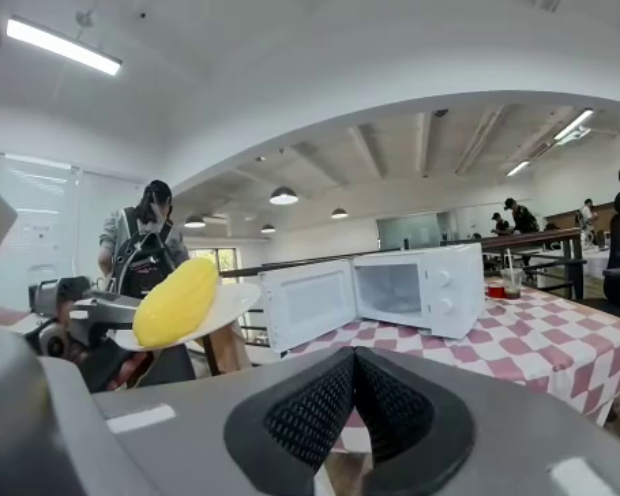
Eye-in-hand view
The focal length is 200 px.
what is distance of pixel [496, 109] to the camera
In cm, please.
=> 228 centimeters
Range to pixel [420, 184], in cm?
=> 465 centimeters
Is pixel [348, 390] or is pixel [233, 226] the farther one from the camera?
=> pixel [233, 226]
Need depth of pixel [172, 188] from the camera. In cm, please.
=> 259 centimeters
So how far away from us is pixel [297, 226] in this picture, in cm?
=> 574 centimeters
